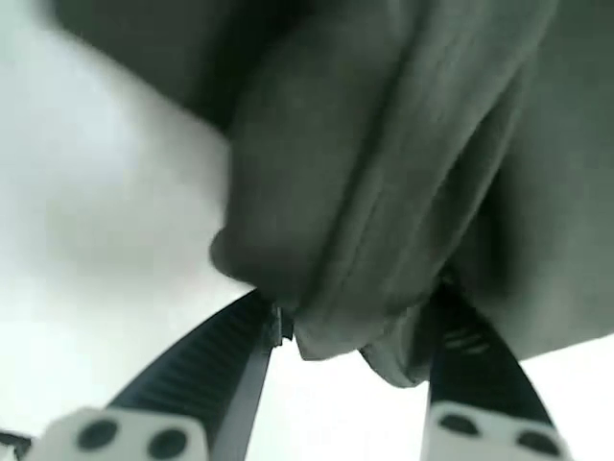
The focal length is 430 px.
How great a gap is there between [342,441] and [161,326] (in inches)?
4.18

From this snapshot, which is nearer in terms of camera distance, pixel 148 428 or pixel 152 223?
pixel 148 428

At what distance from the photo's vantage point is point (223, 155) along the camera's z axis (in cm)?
13.7

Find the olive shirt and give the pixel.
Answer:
(384, 144)

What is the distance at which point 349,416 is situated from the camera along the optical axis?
20.3 cm

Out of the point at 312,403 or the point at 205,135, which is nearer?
the point at 205,135

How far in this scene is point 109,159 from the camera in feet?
0.461

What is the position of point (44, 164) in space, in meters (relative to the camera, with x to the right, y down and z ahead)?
(-0.084, -0.020, 0.143)

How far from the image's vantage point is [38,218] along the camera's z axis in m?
0.154

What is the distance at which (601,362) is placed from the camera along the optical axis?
0.178 metres

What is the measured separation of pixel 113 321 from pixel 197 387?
0.105 meters

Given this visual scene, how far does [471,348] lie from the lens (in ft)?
0.327

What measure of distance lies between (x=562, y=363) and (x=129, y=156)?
184 millimetres

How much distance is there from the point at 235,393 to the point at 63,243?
0.345ft

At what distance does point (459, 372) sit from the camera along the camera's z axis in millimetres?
91

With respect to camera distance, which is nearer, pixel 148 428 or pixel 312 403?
pixel 148 428

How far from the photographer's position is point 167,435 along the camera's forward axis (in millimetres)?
73

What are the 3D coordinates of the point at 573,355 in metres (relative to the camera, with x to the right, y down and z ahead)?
(0.110, 0.053, 0.177)
